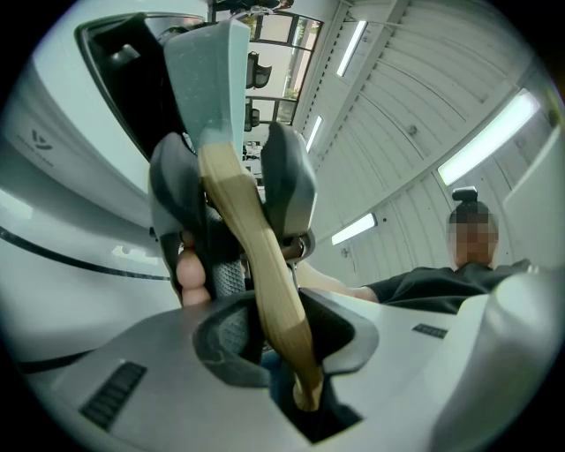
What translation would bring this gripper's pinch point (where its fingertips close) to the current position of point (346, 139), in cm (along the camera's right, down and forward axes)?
(123.5, -173.0, 207.3)

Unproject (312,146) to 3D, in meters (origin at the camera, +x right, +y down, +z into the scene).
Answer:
(0.771, -1.980, 3.046)

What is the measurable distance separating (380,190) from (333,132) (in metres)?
1.625

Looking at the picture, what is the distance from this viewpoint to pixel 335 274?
9.891ft

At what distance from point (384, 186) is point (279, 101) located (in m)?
3.649

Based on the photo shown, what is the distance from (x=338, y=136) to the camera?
93.26 inches

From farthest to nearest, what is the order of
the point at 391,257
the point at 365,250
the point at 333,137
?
the point at 333,137, the point at 365,250, the point at 391,257

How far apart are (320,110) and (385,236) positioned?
329.4cm

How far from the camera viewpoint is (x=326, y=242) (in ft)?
10.867

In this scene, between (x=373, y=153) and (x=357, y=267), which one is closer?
(x=373, y=153)

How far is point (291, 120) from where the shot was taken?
12.046ft

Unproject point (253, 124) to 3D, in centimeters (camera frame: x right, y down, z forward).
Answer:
(-49.0, -172.5, 195.0)

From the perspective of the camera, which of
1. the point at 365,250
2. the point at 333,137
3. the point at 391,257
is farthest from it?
the point at 333,137

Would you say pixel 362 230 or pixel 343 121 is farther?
pixel 343 121

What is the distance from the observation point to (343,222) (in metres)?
2.338

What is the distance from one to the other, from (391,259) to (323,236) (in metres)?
1.640

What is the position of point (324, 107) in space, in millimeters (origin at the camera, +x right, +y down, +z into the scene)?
(1008, -2839, 2508)

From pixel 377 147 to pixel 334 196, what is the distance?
1.374 metres

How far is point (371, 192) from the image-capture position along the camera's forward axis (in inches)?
73.59

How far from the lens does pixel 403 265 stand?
1.408 m

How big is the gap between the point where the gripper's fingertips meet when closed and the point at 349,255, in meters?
2.804

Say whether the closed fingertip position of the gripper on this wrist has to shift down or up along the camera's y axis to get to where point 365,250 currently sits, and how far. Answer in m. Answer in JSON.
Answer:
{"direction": "down", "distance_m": 0.381}

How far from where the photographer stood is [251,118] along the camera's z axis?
1843 mm

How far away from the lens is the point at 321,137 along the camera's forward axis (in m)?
2.626

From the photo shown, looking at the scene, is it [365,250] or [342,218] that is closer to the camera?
[365,250]

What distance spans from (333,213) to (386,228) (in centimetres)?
132.9
